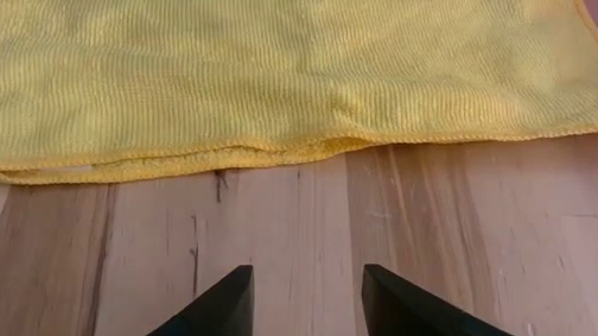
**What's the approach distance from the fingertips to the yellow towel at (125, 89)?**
7.7 cm.

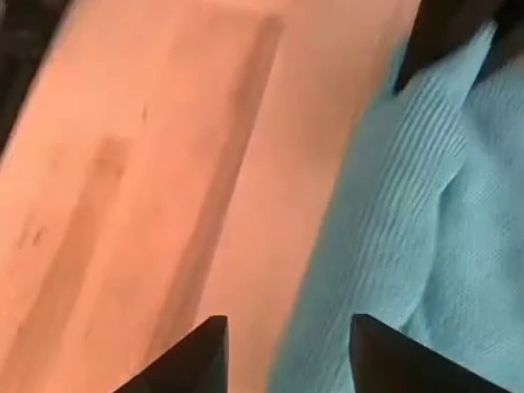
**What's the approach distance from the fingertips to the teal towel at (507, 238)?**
5.7 cm.

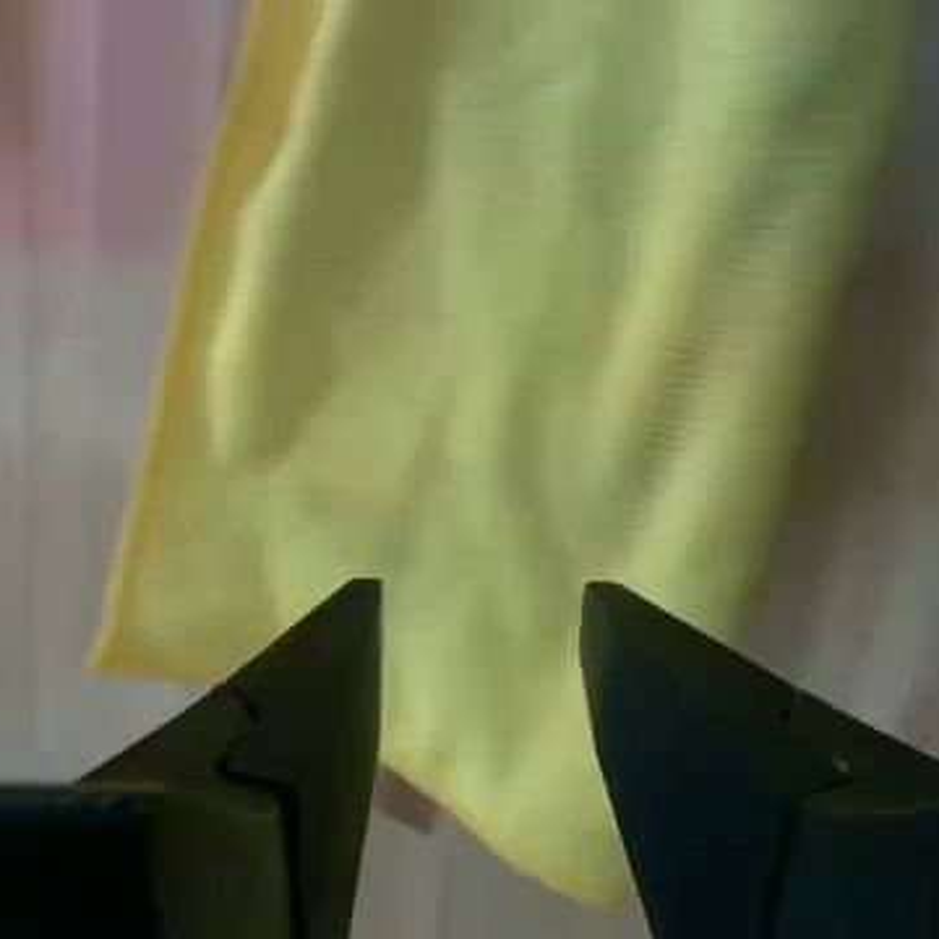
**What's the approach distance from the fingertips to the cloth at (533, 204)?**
7.9 cm.

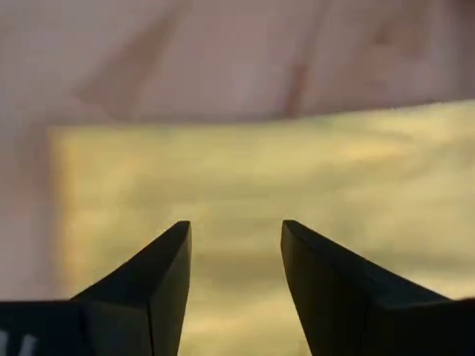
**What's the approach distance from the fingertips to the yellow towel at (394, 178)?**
8.8 cm.

